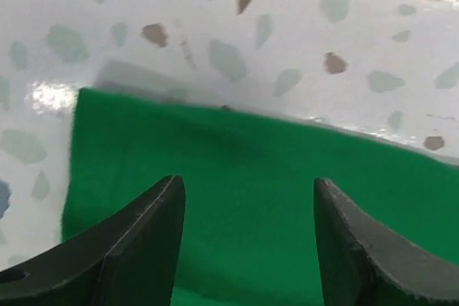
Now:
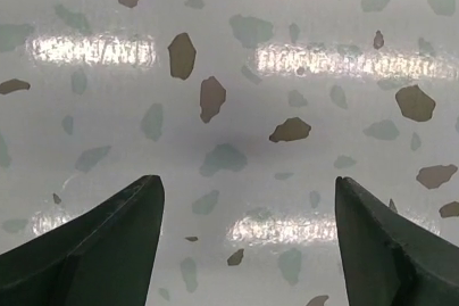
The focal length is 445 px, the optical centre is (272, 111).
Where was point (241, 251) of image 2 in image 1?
out of view
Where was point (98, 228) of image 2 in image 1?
on the gripper
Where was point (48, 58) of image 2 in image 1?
out of view
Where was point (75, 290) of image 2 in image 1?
on the gripper
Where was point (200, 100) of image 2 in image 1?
out of view
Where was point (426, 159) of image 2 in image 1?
out of view
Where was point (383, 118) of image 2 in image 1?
out of view
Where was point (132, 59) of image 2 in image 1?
out of view
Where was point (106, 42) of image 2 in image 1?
out of view
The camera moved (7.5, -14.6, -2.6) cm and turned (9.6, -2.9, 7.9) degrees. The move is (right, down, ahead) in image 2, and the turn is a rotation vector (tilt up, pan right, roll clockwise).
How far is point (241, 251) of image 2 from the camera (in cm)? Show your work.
In image 1: out of view, so can't triangulate
Depth by eye ~ 21.5 cm
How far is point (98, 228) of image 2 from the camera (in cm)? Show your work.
In image 1: it moves with the camera, so can't triangulate
Depth by eye ~ 9.7 cm
